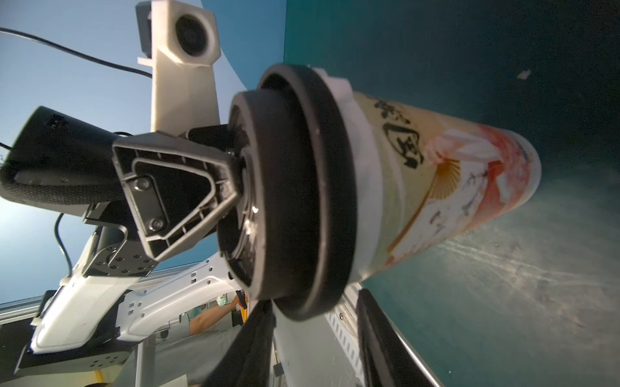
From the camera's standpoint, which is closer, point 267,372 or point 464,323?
point 267,372

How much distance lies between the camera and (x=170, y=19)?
0.418 ft

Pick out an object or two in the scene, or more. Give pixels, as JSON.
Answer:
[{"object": "black lid", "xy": [302, 187]}]

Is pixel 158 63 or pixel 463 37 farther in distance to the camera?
pixel 463 37

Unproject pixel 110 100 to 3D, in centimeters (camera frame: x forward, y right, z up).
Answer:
(48.7, -44.5, 18.6)

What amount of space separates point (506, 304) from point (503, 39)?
180mm

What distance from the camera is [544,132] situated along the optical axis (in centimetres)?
13.9

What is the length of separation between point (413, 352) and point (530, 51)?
26.7 cm

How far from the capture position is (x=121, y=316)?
345 mm

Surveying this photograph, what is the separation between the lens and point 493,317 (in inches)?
6.58

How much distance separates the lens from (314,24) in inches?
15.28

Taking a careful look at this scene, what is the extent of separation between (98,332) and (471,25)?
0.570 m

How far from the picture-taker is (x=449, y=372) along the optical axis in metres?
0.200

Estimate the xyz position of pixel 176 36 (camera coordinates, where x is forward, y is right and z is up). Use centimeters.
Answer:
(13.3, -8.1, 8.7)

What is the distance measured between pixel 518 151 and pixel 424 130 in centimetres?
8.6

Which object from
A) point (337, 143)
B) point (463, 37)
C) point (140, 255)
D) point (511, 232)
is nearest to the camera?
point (337, 143)

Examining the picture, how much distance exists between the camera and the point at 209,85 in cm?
15.5

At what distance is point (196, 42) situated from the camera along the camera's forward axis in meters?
0.141
